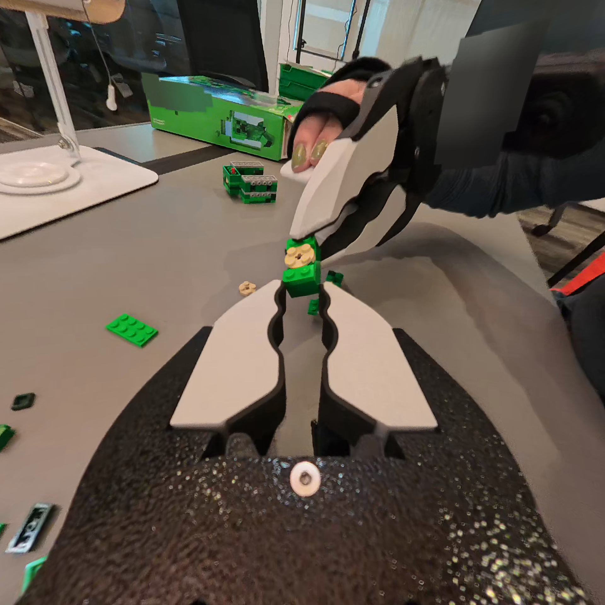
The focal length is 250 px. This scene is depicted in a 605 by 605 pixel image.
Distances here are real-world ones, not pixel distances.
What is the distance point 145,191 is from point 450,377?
0.397 m

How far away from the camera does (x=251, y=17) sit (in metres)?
1.189

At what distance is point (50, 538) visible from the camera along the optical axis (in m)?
0.113

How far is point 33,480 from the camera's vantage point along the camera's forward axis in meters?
0.125

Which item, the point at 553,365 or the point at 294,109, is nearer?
the point at 553,365

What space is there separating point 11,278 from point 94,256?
5.7 cm

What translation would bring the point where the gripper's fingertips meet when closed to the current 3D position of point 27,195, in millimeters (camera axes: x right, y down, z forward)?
(-296, -107, 129)

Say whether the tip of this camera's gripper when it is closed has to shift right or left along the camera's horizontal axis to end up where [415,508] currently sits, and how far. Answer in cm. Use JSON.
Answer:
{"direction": "right", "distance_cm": 2.0}

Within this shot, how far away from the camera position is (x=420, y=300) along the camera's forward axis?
0.278 meters

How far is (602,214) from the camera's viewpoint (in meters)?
3.112

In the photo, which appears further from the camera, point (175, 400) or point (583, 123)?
point (583, 123)

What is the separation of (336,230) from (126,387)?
167 mm

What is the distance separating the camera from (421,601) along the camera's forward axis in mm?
37

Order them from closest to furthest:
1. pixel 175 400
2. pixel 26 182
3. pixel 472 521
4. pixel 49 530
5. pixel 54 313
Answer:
pixel 472 521
pixel 175 400
pixel 49 530
pixel 54 313
pixel 26 182

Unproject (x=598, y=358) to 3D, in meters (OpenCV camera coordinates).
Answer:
(0.276, 0.052, 0.236)

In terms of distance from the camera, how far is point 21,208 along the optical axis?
0.257m

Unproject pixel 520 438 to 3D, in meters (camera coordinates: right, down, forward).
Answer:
(0.161, 0.100, 0.187)

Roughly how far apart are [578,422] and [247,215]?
0.388 m

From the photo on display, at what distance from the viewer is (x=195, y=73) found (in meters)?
1.040

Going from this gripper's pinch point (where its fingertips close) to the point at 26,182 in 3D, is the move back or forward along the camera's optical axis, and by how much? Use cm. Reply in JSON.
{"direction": "forward", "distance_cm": 13.3}

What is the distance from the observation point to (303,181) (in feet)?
0.483

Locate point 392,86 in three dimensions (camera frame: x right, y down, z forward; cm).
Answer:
(4.7, -11.2, 13.2)

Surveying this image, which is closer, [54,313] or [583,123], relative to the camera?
[583,123]

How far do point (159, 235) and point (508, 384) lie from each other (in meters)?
0.367

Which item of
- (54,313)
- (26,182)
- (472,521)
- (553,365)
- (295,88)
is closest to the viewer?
(472,521)

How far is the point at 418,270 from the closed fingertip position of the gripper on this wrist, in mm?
231

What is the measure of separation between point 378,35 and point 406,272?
4.431 m
